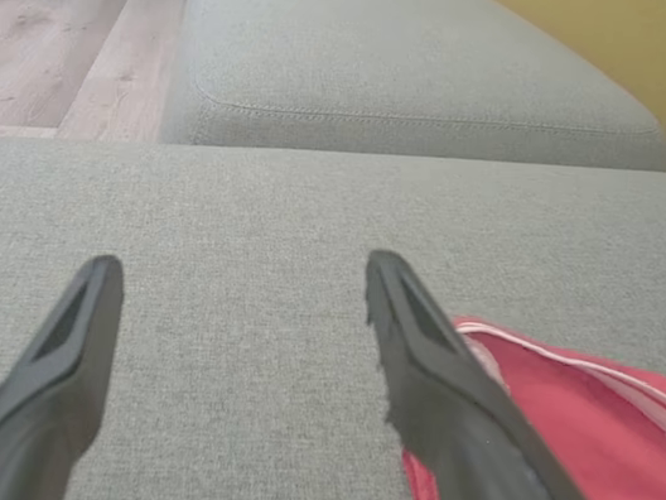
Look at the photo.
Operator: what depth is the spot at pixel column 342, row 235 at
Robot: Approximately 350 mm
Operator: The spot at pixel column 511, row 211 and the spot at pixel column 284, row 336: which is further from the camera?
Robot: The spot at pixel column 511, row 211
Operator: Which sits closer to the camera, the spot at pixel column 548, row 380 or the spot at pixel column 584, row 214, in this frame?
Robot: The spot at pixel column 548, row 380
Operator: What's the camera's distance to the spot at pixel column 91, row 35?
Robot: Approximately 1764 mm
